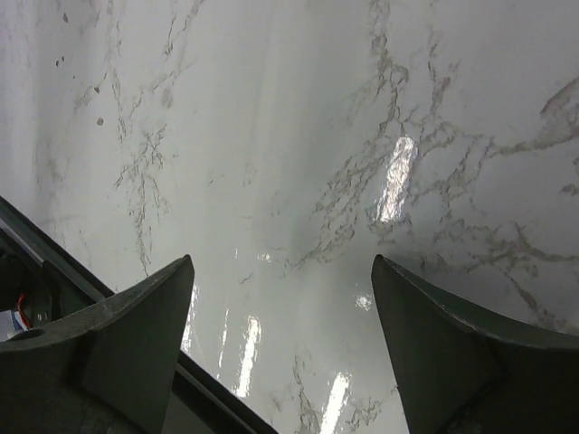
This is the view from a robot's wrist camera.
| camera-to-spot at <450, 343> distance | 0.082 m |
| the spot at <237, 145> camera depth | 0.196 m |
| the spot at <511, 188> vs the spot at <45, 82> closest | the spot at <511, 188> |
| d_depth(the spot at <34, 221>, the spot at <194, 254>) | 0.173 m |
